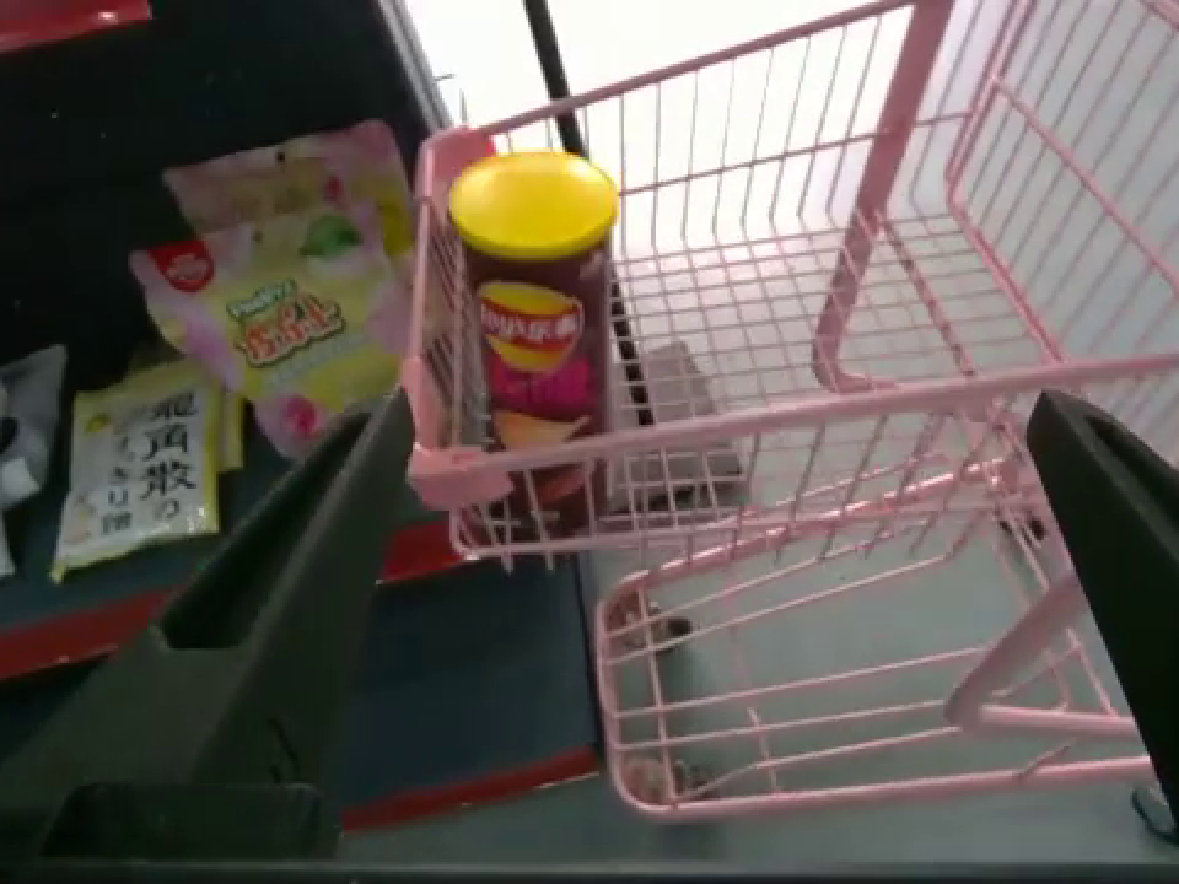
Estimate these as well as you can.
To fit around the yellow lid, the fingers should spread 7 cm.
